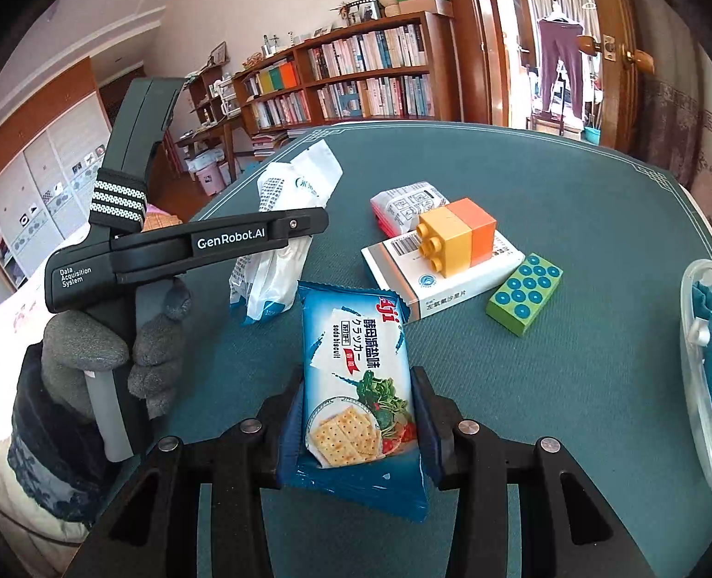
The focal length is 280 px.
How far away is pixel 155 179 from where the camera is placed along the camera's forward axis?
3464mm

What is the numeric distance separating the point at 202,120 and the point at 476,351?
3243mm

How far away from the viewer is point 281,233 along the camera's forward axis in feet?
0.45

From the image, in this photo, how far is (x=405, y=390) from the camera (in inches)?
3.90

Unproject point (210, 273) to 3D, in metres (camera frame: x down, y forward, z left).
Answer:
(-0.017, 0.271, 0.152)

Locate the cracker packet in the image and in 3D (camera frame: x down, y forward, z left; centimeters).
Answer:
(357, 382), at (3.4, 9.9, -0.1)

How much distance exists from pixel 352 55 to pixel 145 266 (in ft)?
5.02

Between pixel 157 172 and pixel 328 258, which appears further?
pixel 157 172

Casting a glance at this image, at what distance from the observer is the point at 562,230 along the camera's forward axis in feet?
0.66

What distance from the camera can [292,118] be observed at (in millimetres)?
1610

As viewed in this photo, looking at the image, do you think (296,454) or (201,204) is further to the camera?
(201,204)

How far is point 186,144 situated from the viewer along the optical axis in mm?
2208

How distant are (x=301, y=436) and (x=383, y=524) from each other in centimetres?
7.0

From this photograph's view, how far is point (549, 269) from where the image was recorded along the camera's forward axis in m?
0.16

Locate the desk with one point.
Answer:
(588, 193)

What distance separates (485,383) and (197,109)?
331.9 centimetres

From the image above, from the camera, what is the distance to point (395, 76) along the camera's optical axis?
1043 millimetres

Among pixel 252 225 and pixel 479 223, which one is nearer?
pixel 252 225

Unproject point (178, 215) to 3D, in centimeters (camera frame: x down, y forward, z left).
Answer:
(-75.7, 240.9, 179.7)
